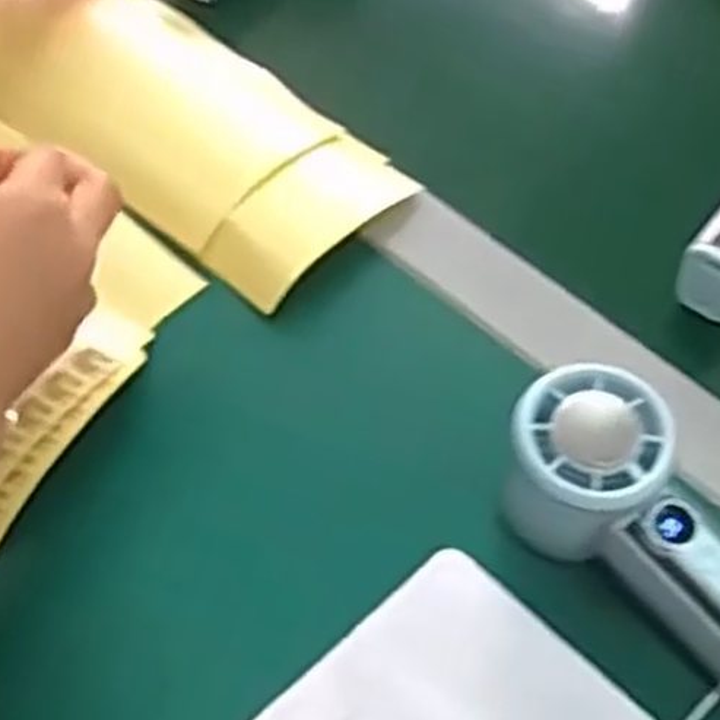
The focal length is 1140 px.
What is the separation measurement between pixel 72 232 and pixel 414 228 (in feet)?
0.560

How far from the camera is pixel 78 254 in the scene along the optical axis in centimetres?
42.6

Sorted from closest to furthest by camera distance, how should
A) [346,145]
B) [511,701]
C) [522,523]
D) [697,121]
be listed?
1. [511,701]
2. [522,523]
3. [346,145]
4. [697,121]

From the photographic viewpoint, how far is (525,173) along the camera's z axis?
774 millimetres

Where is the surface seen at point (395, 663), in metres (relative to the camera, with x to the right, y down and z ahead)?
(0.012, 0.108, 0.398)

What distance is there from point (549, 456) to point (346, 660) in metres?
0.103

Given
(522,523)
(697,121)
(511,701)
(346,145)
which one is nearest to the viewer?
(511,701)

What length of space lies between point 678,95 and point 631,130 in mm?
35

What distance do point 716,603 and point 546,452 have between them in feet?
0.258

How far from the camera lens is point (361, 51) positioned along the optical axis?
757mm

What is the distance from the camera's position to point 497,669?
1.290 feet

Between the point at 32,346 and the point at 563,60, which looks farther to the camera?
the point at 563,60

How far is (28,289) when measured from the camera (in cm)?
40.9

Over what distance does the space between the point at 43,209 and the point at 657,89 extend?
18.44 inches

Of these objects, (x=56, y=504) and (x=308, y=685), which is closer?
(x=308, y=685)

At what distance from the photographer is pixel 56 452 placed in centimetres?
45.8

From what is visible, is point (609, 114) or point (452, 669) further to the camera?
point (609, 114)

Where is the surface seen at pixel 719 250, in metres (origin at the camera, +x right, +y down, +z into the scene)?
(0.152, -0.046, 0.485)

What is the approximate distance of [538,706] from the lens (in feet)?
1.265

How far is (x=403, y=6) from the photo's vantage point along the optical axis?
0.754 m

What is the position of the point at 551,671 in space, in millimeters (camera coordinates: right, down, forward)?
(67, 109, 391)

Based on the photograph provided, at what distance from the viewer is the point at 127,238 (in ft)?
1.761

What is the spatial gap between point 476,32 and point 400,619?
0.471m
